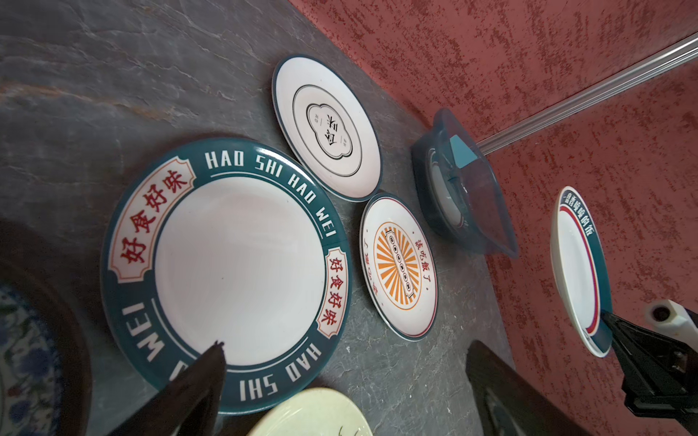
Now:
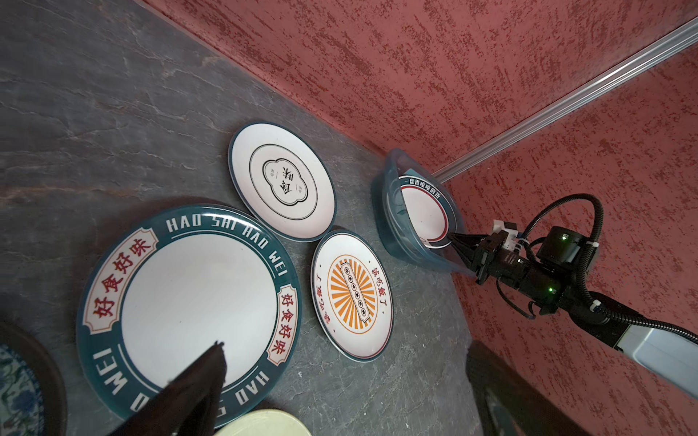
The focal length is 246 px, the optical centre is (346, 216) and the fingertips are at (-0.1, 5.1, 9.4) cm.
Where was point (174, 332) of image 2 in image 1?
[216, 290]
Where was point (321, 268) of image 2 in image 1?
[368, 234]
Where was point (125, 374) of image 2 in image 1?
[161, 336]
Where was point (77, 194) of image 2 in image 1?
[96, 106]
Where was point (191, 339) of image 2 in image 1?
[235, 301]
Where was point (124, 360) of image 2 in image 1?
[159, 319]
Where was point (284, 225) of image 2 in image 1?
[331, 180]
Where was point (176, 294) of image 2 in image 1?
[217, 245]
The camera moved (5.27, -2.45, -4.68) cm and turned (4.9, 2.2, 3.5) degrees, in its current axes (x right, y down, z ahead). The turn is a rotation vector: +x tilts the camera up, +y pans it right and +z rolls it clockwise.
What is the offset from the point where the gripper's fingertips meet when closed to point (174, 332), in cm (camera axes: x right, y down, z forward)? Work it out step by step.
Match in image 1: (216, 290)
Lens distortion: small
With the camera's turn undone = (216, 290) rotated by (-4.9, -2.2, -3.5) degrees = (205, 324)
Disparity in x = 205 - 174 = 31 px
Pixels from centre = 205 - 346 = -141 px
Depth = (focal length × move right - pixels from centre × move ahead) / disparity = (246 × 5.27 - (-141) × (-4.68)) / 31 = (1296.42 - 659.88) / 31 = 636.54 / 31 = 20.5 cm
Right of the camera ≈ -14.4 cm
Down from the camera ≈ 9.1 cm
Offset = (right, down, depth) - fingertips = (-14.4, 9.1, 20.5) - (-0.1, 5.1, 9.4) = (-14.3, 4.0, 11.1) cm
Between the fingers? no
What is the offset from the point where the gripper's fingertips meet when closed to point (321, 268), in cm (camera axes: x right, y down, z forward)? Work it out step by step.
Match in image 1: (368, 234)
Lens distortion: small
With the camera's turn undone = (368, 234) rotated by (-4.9, -2.2, -3.5) degrees = (360, 254)
Disparity in x = 360 - 321 = 39 px
Pixels from centre = 360 - 346 = 14 px
Depth = (focal length × move right - pixels from centre × move ahead) / disparity = (246 × 5.27 - 14 × (-4.68)) / 39 = (1296.42 - (-65.52)) / 39 = 1361.94 / 39 = 34.9 cm
Right of the camera ≈ -3.5 cm
Down from the camera ≈ 7.0 cm
Offset = (right, down, depth) - fingertips = (-3.5, 7.0, 34.9) - (-0.1, 5.1, 9.4) = (-3.4, 1.9, 25.5) cm
Between the fingers? no
